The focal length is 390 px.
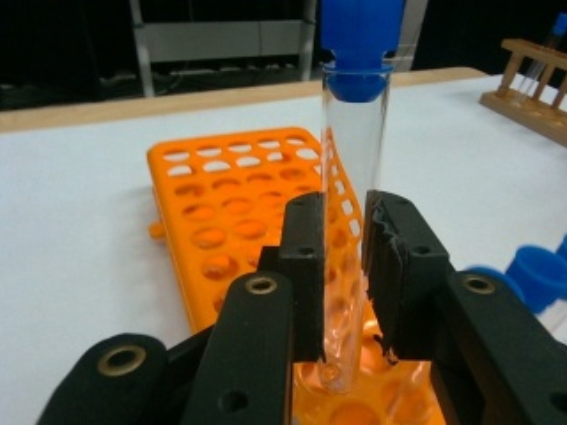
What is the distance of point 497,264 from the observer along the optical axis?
10.61 inches

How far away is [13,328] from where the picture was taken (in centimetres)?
21.2

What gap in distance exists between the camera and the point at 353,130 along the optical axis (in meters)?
0.071

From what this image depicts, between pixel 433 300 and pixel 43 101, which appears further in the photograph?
pixel 43 101

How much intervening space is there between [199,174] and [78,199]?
11.3 cm

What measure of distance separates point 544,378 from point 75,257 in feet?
0.870

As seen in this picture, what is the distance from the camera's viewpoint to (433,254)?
0.072m

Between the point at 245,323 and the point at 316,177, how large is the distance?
0.202 metres

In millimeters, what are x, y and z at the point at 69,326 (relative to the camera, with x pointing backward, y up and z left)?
(-215, -62, 115)

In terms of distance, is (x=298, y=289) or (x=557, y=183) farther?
(x=557, y=183)

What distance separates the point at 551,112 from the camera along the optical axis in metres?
0.473

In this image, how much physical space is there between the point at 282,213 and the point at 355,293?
5.44 inches

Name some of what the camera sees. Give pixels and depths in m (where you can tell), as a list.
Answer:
- blue cap (360, 41): 0.065 m
- clear test tube (348, 220)

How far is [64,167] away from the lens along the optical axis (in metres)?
0.333

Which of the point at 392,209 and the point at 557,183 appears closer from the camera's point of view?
the point at 392,209

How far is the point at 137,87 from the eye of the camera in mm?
1994

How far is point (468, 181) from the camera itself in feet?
1.170

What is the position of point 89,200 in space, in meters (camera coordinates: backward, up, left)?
(-0.301, 0.009, 0.146)
